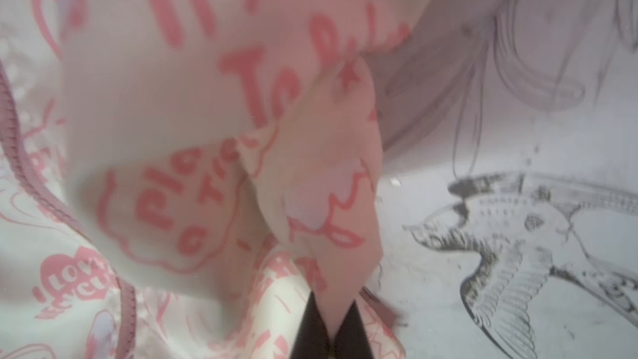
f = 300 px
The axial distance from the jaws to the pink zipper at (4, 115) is 1.7 in.
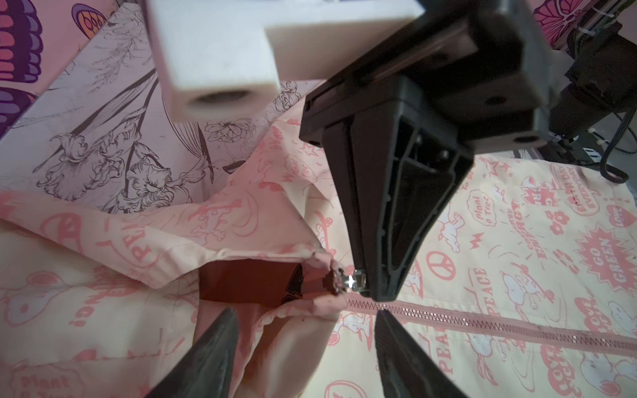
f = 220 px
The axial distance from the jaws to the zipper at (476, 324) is 2.9 in.
